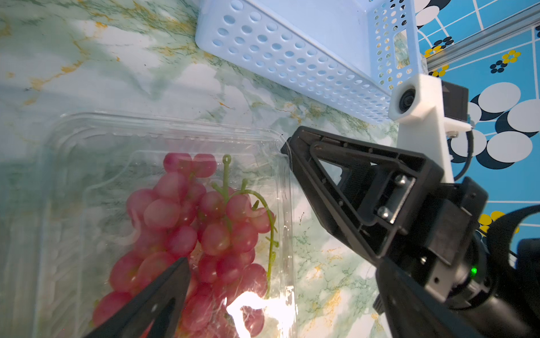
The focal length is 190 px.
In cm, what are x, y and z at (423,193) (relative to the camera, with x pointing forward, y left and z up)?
(11.5, -9.6, -1.4)

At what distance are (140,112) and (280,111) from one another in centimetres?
14.1

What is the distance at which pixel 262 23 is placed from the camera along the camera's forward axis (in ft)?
0.47

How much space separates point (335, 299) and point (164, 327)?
22.9 centimetres

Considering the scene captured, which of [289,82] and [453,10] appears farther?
[453,10]

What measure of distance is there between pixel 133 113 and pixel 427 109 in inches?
9.27

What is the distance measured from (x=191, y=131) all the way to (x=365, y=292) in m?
0.32

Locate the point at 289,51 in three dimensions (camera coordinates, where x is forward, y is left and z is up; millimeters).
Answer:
(170, -18, 101)

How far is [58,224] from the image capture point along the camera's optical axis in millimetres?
129

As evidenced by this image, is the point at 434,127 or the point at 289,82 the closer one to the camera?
the point at 434,127

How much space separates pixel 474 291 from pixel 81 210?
26.3 cm

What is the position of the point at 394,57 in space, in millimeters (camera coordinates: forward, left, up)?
(327, -225, 189)

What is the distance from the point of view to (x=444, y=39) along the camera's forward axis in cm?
53.7

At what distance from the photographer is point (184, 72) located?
0.18m

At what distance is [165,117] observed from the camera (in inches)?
6.52

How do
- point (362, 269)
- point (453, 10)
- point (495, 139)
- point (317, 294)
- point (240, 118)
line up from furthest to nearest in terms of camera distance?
point (495, 139) > point (453, 10) > point (362, 269) > point (317, 294) > point (240, 118)

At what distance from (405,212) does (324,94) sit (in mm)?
169

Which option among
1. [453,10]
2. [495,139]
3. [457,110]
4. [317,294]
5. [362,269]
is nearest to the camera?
[457,110]

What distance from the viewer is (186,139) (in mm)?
174

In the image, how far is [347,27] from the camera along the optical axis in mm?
333

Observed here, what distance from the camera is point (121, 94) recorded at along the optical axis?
15.1 centimetres

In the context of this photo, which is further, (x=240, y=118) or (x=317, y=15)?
(x=317, y=15)

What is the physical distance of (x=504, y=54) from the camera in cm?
48.6
